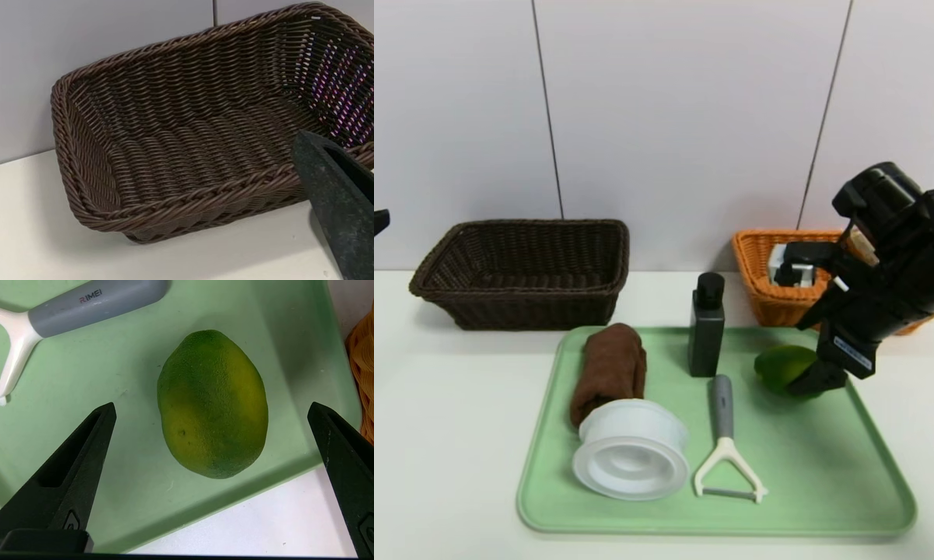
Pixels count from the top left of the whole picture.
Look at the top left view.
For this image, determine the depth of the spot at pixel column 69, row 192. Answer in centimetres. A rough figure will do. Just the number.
33
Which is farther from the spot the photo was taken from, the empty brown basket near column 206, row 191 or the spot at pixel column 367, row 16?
spot at pixel column 367, row 16
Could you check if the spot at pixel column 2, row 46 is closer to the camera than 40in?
Yes.
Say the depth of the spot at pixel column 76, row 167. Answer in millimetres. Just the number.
344
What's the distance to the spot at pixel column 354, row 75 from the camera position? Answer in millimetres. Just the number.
432
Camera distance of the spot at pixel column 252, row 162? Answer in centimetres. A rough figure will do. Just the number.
45
